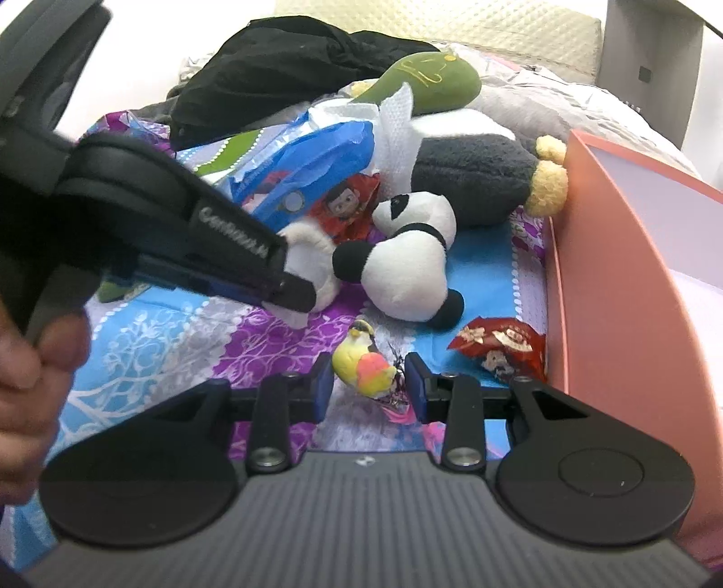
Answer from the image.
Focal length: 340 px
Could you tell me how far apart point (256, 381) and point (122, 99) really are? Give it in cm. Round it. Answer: 170 centimeters
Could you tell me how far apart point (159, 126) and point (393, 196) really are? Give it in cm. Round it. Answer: 62 centimeters
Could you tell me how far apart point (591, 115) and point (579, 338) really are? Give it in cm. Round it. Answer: 79 centimeters
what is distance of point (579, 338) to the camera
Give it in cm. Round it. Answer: 15 centimeters
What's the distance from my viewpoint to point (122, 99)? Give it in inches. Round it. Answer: 44 inches
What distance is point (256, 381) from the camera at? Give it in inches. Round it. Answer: 7 inches
